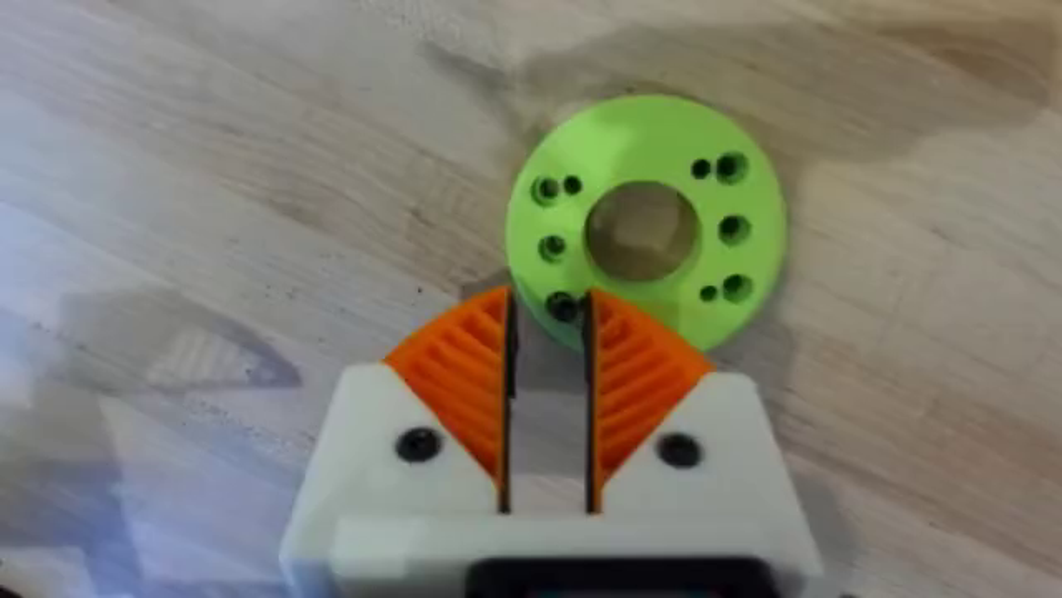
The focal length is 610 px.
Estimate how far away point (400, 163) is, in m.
0.221
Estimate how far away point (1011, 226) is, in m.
0.202
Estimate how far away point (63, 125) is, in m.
0.232
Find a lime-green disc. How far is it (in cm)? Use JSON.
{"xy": [664, 140], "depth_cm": 19.0}
